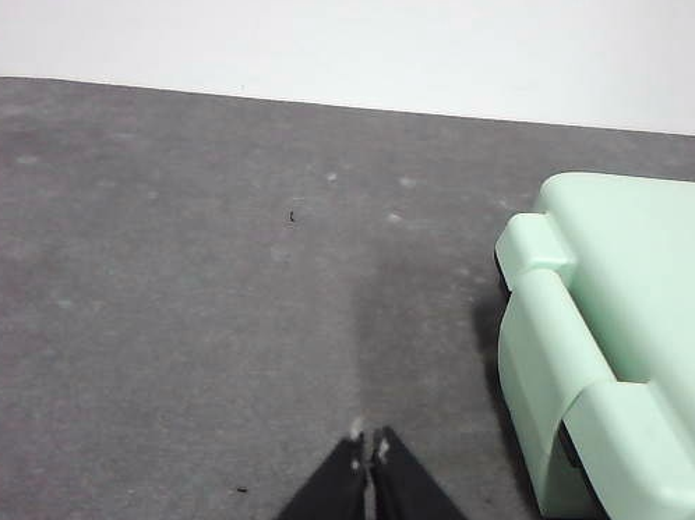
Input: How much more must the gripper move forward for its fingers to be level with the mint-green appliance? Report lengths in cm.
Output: 9.0
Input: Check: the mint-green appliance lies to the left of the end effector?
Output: No.
